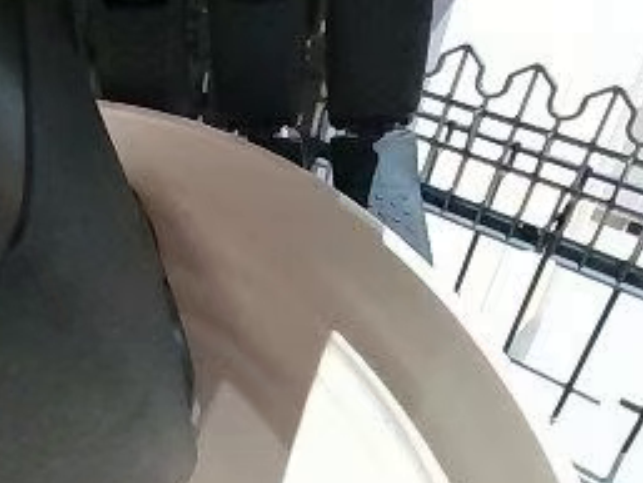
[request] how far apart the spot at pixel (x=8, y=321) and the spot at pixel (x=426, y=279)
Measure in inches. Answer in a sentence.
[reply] distance from the spot at pixel (x=8, y=321) to the spot at pixel (x=426, y=279) is roughly 2.4 inches
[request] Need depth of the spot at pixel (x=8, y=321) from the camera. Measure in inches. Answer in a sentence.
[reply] The distance between the camera and the spot at pixel (x=8, y=321) comes out to 2.5 inches.
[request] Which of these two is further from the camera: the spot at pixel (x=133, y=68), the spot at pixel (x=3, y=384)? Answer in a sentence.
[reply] Between the spot at pixel (x=3, y=384) and the spot at pixel (x=133, y=68), the one that lies farther from the camera is the spot at pixel (x=133, y=68).
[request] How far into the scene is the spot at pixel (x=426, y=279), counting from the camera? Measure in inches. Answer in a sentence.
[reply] The spot at pixel (x=426, y=279) is at a depth of 4.2 inches.
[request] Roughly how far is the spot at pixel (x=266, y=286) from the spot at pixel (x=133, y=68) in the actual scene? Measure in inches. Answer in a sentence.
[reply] The distance of the spot at pixel (x=266, y=286) from the spot at pixel (x=133, y=68) is about 1.5 inches.
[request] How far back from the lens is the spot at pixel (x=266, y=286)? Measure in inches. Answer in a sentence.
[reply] The distance between the camera and the spot at pixel (x=266, y=286) comes out to 4.4 inches.
